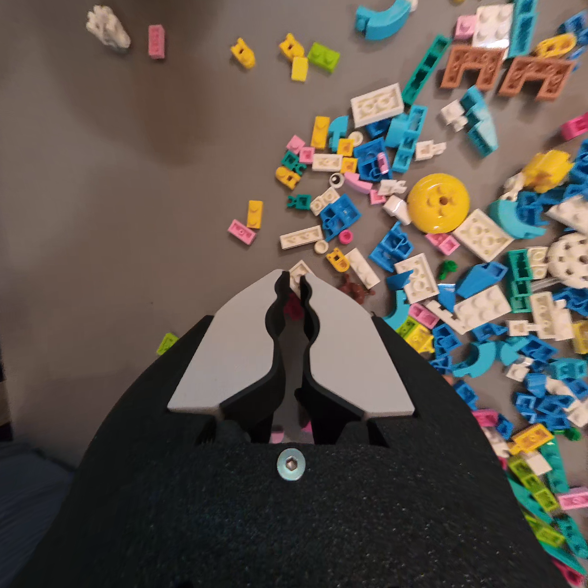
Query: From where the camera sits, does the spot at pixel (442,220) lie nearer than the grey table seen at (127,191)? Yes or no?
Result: Yes
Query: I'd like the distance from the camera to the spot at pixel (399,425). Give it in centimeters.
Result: From the lens, the spot at pixel (399,425) is about 6.0 centimeters away.
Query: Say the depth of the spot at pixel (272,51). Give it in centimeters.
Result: The spot at pixel (272,51) is at a depth of 14.2 centimeters.
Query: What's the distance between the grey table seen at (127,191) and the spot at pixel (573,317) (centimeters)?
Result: From the grey table seen at (127,191) to the spot at pixel (573,317) it is 27.2 centimeters.
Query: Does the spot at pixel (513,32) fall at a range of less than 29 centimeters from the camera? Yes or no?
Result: Yes
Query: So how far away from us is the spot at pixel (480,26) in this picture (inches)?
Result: In this image, the depth of the spot at pixel (480,26) is roughly 4.8 inches.
